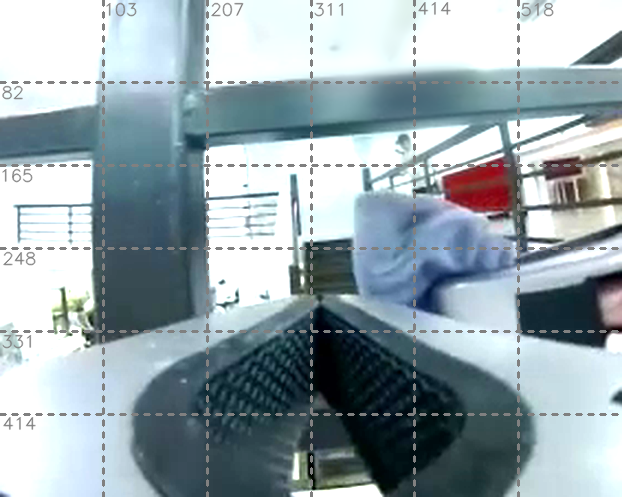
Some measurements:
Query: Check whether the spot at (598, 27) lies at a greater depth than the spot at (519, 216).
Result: yes
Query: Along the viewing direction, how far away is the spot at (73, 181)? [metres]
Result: 6.34 m
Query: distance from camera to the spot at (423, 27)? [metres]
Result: 4.59 m
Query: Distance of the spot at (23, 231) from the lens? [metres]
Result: 6.32 m
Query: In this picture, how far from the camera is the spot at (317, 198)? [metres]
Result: 7.91 m
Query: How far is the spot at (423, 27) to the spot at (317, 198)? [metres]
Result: 4.53 m
